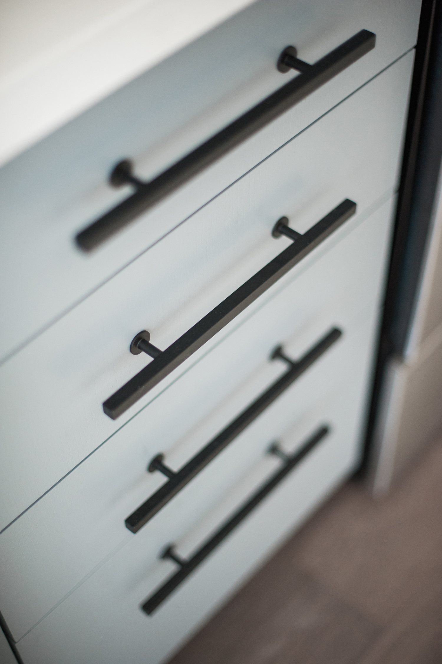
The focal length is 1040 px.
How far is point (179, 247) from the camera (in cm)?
58.8
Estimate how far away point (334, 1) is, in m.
0.589
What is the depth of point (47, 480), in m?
0.608
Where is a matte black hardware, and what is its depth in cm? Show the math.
Location: (222, 141)
Edges: (78, 242), (373, 35)
Apparent span = sqrt((373 - 78)^2 + (242 - 35)^2) = 360 px
Actual span: about 19.0 cm
Depth = focal length * actual span / apparent span = 1040 * 19.0 / 360 = 54.9 cm
